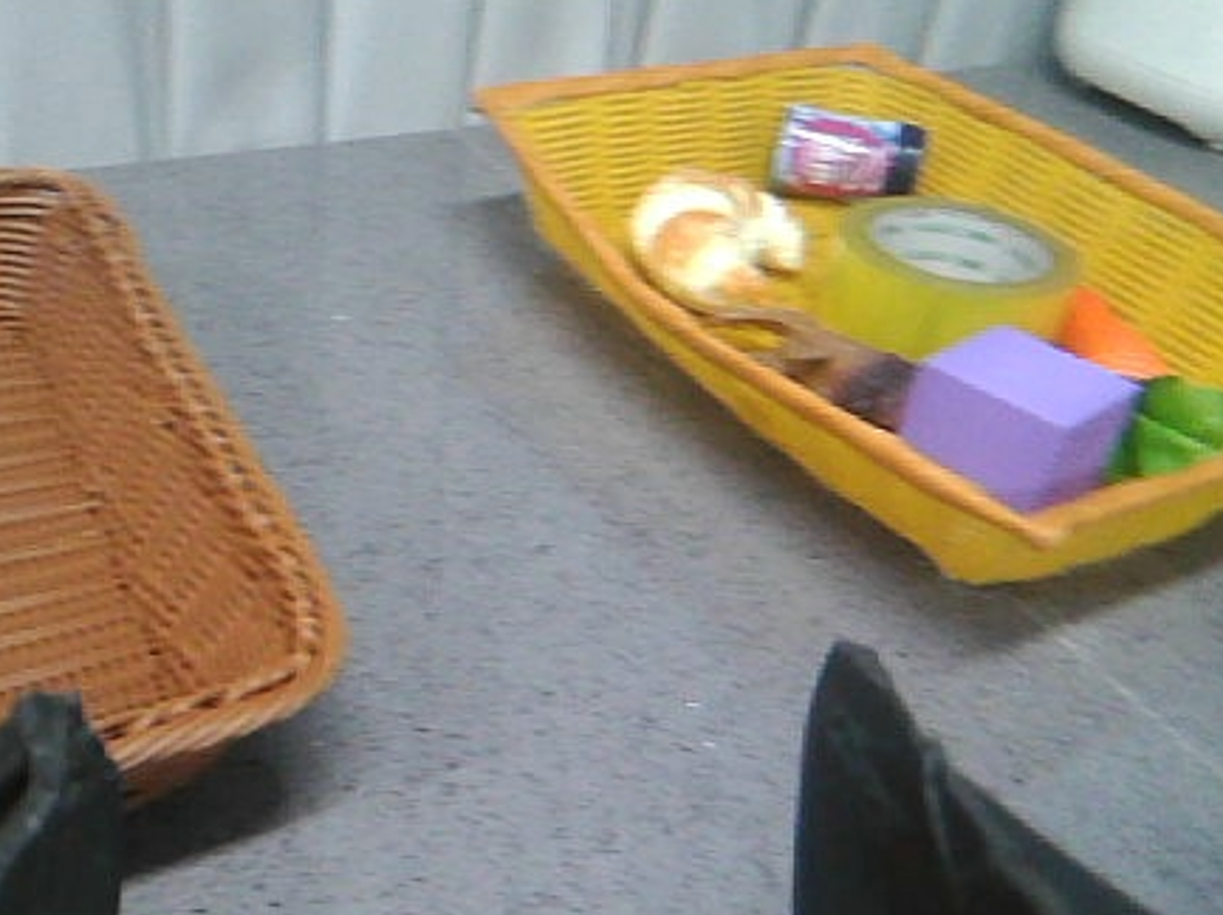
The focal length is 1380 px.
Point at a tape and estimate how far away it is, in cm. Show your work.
Position in the image: (925, 272)
Opposite edges: (832, 243), (1059, 319)
Size in pixels = sqrt((1059 - 832)**2 + (319 - 243)**2) = 239 px
True size ~ 10.4 cm
Depth = focal length * true size / size in pixels = 1380 * 10.4 / 239 = 60.1 cm
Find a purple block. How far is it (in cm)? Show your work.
Position in the image: (1006, 408)
Opposite edges: (916, 373), (1107, 459)
Size in pixels = sqrt((1107 - 916)**2 + (459 - 373)**2) = 209 px
True size ~ 7.9 cm
Depth = focal length * true size / size in pixels = 1380 * 7.9 / 209 = 52.2 cm
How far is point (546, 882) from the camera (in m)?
0.401
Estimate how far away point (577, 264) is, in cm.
64.3
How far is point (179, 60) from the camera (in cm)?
75.5
